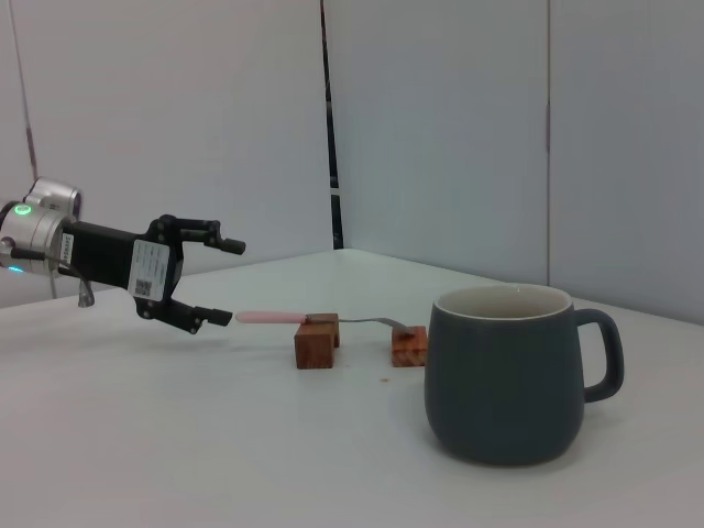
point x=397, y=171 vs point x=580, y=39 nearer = point x=580, y=39
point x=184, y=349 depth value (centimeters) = 61
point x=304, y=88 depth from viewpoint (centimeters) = 97
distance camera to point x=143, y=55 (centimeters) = 85
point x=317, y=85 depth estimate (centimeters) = 98
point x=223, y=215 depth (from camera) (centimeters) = 94
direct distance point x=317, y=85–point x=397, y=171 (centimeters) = 19
